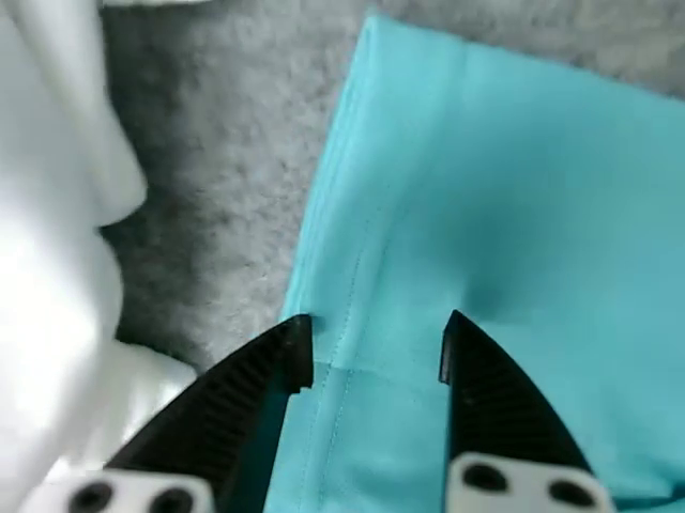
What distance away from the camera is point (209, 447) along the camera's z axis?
85 millimetres

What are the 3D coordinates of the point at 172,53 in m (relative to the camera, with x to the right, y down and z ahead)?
(-0.034, -0.043, 0.106)

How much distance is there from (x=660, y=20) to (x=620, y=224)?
0.045 meters

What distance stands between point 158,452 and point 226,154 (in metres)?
0.067

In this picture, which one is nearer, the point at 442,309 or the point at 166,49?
the point at 166,49

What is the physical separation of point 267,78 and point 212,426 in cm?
7.4

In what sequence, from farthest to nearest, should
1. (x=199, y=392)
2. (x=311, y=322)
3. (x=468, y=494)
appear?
(x=311, y=322), (x=199, y=392), (x=468, y=494)

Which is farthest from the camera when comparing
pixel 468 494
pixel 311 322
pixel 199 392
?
pixel 311 322

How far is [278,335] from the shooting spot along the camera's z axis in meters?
0.118

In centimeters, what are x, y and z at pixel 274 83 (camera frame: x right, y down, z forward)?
(-1.2, -3.7, 10.9)

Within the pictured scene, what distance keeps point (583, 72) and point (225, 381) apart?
0.327ft

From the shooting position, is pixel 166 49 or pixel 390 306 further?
pixel 390 306

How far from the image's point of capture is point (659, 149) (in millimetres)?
109

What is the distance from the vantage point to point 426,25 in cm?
10.3

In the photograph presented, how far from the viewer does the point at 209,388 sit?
99mm

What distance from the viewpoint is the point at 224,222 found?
12.8 cm

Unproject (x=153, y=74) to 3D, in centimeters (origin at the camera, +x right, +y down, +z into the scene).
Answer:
(-3.9, -3.9, 10.9)

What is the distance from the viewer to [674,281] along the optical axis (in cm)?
12.3

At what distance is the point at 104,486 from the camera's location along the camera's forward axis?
0.074 m

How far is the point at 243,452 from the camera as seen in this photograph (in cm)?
8.4

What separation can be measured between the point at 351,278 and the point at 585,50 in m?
0.074
